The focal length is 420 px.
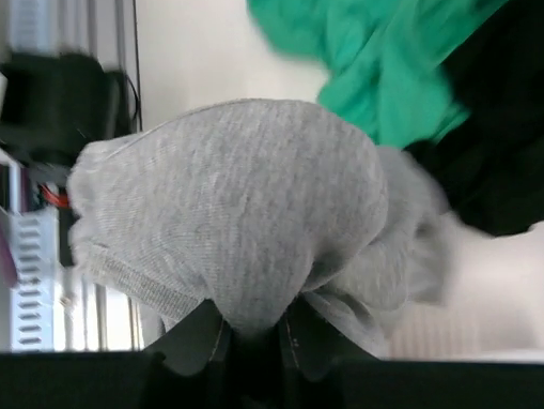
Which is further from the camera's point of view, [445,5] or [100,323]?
[100,323]

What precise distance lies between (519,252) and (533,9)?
232mm

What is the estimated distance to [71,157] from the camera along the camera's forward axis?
0.912 ft

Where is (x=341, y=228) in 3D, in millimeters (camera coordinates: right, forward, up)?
(19, 117, -7)

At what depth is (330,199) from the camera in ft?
0.378

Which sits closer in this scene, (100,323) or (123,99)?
(123,99)

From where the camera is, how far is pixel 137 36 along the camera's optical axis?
0.450 metres

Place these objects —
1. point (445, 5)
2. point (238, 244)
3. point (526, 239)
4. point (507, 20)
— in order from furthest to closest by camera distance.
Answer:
point (526, 239)
point (445, 5)
point (507, 20)
point (238, 244)

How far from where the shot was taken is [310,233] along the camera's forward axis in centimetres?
11.3

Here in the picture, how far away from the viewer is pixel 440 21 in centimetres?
34.5

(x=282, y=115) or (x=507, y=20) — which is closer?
(x=282, y=115)

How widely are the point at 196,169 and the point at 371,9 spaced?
38.7cm

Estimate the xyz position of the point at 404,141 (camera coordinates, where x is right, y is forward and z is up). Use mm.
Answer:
(122, 390, 57)

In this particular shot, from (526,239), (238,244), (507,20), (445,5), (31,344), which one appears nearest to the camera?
(238,244)

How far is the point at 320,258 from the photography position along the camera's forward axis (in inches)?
4.62

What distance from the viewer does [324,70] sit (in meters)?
0.451

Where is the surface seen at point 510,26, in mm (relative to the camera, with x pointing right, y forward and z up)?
(172, 311, 128)

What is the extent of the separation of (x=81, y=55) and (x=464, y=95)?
0.311 m

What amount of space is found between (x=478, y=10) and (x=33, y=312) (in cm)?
46.3

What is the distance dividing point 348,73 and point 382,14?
0.079m

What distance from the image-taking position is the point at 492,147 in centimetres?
37.9

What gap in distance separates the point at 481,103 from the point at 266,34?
222 mm

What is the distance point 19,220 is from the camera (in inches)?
15.58
